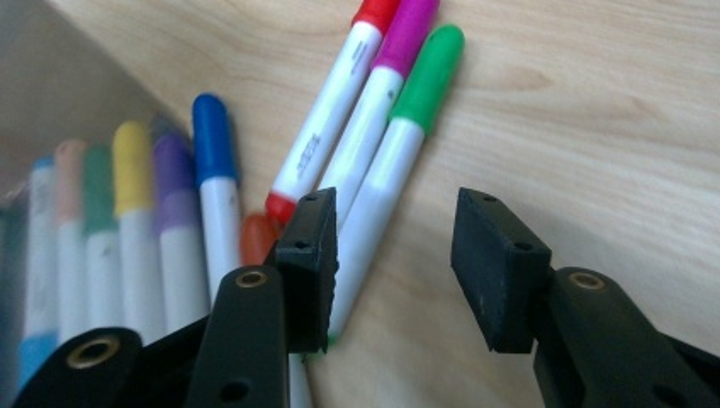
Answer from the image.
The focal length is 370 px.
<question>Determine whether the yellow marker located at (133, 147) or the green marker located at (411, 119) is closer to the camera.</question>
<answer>the green marker</answer>
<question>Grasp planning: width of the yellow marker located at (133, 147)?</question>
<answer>~0.6 in</answer>
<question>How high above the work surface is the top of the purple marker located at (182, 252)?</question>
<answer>~0.8 in</answer>
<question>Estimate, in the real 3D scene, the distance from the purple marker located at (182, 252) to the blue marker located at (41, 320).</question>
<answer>~2.5 in</answer>
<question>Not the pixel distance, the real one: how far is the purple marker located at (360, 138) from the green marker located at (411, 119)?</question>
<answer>~0.8 in</answer>
